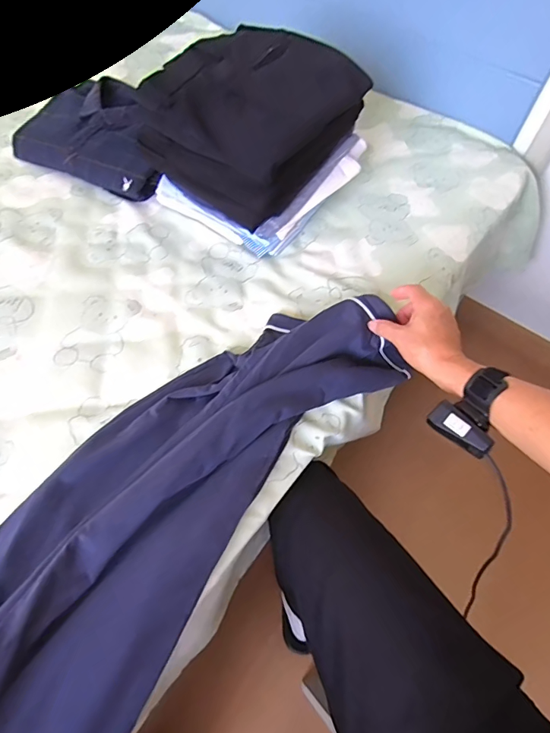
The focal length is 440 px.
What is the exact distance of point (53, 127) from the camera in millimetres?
831

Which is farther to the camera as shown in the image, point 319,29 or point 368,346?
point 319,29

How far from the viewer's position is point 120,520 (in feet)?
1.474

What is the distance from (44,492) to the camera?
0.487 metres

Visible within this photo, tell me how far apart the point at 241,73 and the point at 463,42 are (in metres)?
0.565

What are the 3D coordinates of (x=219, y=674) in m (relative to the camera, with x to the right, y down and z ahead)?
(-0.114, 0.627, 0.895)

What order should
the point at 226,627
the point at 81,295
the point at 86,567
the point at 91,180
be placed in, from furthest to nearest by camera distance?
the point at 226,627 → the point at 91,180 → the point at 81,295 → the point at 86,567

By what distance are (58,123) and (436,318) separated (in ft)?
2.599

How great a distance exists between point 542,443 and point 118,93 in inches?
37.28

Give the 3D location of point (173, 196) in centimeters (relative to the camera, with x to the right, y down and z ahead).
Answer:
(-18.1, -30.4, 78.3)

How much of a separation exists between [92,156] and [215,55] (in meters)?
0.292

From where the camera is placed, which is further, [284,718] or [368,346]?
[284,718]

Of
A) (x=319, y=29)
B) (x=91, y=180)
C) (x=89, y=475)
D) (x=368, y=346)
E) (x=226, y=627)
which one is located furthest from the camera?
(x=319, y=29)

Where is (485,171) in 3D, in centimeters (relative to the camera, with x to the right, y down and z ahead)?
(43.0, -39.9, 90.0)

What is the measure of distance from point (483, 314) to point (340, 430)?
85.2cm

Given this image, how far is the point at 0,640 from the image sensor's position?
374 millimetres

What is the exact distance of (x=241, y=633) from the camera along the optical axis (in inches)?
36.46

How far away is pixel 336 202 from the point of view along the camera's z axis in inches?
32.96

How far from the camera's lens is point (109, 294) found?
0.696 m

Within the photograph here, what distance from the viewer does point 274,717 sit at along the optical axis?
2.829 feet

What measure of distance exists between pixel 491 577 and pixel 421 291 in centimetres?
43.5

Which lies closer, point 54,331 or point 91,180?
point 54,331

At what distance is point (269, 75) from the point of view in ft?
2.153
